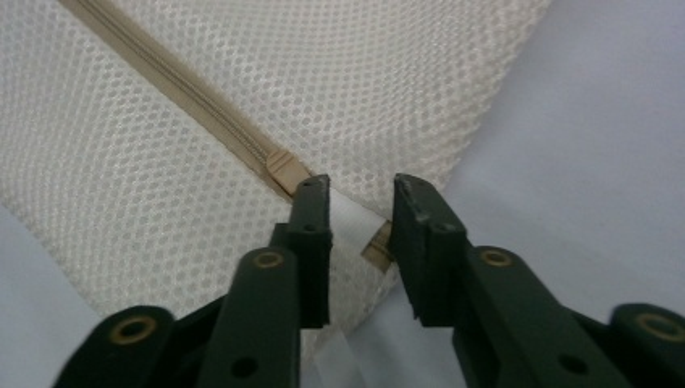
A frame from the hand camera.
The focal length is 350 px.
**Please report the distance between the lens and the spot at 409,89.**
Approximately 11.8 cm

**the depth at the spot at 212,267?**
Approximately 10.2 cm

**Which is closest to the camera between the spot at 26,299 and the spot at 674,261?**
The spot at 674,261

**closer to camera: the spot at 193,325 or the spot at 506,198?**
The spot at 193,325

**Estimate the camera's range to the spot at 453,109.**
Approximately 10.9 cm

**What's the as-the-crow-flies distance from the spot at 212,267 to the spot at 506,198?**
Approximately 9.9 cm

